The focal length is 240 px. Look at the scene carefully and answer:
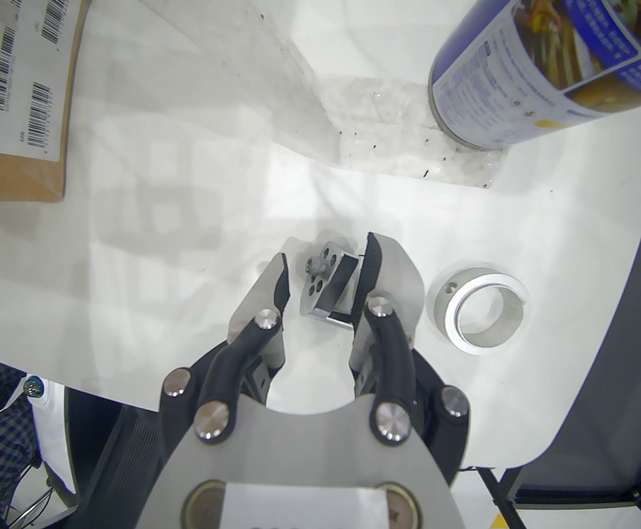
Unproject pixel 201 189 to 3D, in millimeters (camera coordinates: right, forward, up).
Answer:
(-64, 136, 37)

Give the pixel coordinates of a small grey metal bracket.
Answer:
(324, 286)

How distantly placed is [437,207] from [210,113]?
0.446 ft

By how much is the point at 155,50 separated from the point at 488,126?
0.174 meters

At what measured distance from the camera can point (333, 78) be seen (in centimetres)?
12.1

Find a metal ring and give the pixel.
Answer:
(477, 313)

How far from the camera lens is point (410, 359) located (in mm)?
72

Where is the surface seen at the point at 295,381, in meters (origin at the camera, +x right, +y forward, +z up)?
(-0.012, 0.157, -0.084)

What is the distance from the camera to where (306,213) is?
0.136 metres

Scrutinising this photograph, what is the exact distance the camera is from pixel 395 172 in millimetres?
129

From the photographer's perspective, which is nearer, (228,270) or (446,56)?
(446,56)

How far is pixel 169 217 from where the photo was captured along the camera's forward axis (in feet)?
0.459

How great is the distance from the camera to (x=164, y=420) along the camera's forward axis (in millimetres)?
65

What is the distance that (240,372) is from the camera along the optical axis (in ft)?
0.228

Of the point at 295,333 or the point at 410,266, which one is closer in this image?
the point at 410,266

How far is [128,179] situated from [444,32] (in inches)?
7.59

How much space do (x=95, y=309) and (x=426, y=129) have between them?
232 mm

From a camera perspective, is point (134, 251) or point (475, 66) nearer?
point (475, 66)

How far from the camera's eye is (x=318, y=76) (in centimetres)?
12.2

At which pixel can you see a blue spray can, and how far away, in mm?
(525, 75), 68 mm
